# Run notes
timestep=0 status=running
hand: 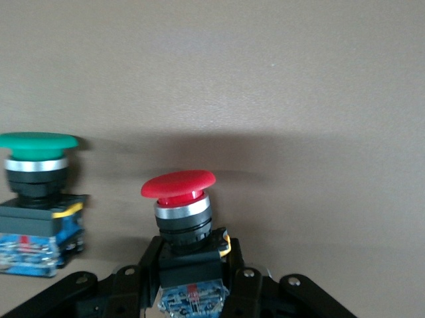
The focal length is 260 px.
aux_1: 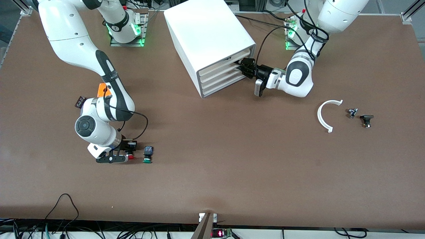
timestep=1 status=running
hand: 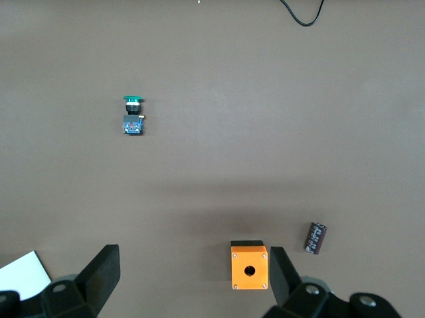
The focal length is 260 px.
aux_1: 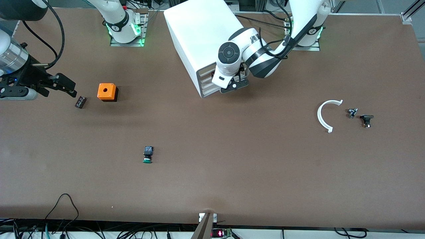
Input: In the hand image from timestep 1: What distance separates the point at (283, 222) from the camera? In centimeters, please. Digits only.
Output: 56.7
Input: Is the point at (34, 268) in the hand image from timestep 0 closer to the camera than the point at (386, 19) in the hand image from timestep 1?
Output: Yes.
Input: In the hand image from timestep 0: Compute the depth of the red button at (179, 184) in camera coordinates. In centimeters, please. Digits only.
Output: 12.6
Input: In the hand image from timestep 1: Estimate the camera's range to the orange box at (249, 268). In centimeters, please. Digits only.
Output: 53.3
